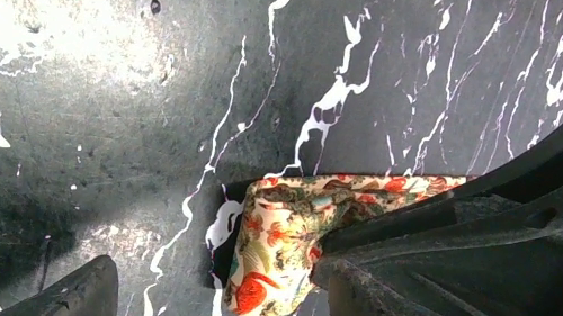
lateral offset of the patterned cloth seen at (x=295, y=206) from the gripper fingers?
Roughly 27 mm to the right for the patterned cloth.
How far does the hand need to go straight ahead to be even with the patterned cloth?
37 mm.
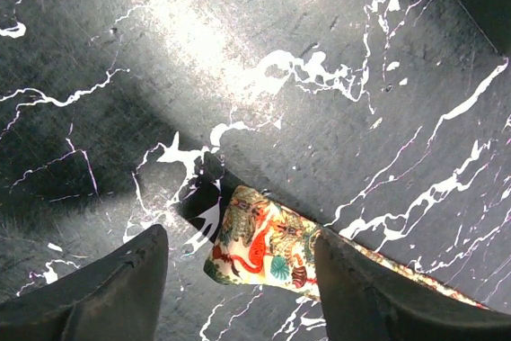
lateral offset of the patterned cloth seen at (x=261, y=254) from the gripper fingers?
Roughly 9 mm to the right for the patterned cloth.
